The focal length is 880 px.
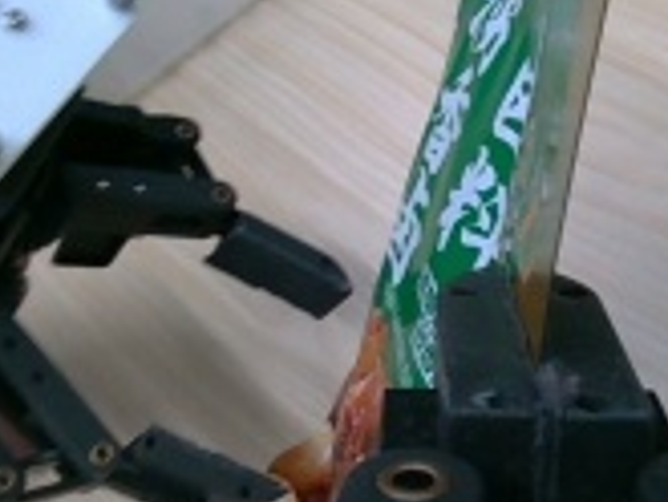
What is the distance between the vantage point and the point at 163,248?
35.3 centimetres

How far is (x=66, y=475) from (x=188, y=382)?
0.10m

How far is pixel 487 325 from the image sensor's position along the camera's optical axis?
0.306ft

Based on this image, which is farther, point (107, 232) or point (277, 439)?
point (277, 439)

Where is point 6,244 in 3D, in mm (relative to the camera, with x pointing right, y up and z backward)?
(-80, 1, -224)

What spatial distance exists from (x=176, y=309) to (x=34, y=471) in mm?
126

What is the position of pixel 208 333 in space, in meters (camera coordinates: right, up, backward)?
(-0.044, -0.030, -0.321)

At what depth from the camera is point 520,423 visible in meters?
0.08

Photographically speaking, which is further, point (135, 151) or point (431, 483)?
point (135, 151)

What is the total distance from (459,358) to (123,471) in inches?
5.84

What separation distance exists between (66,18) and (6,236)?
0.200 ft

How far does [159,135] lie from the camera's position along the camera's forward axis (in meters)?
0.26

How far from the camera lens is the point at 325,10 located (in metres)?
0.42

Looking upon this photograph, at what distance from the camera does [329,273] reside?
10.50 inches

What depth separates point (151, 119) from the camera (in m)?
0.26

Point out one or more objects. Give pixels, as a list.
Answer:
- pouch (512,131)

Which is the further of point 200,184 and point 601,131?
point 601,131

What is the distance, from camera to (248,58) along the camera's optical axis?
41.0cm
